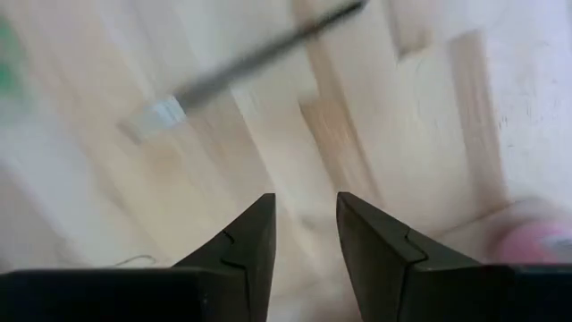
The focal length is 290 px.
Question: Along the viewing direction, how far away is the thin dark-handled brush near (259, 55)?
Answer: roughly 148mm

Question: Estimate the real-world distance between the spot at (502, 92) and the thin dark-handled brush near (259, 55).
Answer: roughly 135mm

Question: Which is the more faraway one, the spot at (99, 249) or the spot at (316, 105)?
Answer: the spot at (99, 249)

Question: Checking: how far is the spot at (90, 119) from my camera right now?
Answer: roughly 156mm

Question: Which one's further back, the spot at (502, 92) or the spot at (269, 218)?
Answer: the spot at (502, 92)

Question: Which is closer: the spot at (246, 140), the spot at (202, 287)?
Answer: the spot at (202, 287)

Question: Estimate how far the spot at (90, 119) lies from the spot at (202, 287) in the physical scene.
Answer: roughly 156mm

